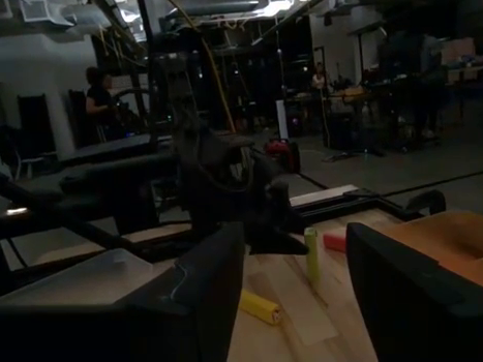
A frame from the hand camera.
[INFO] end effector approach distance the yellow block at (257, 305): 0.24 m.
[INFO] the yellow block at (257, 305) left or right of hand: Left.
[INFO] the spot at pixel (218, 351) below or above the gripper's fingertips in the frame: Below.
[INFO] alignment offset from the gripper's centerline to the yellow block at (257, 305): Left by 0.02 m, then down by 0.25 m.
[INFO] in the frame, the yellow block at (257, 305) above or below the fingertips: Below.
